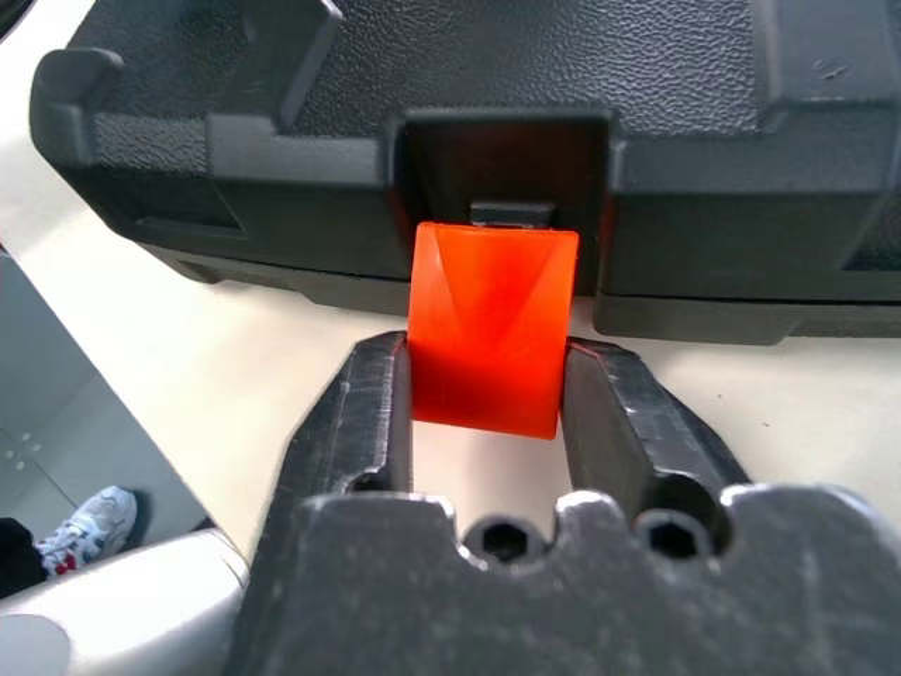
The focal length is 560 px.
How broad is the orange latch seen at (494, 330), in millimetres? 30 millimetres.
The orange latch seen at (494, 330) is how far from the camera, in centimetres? 10.2 centimetres.
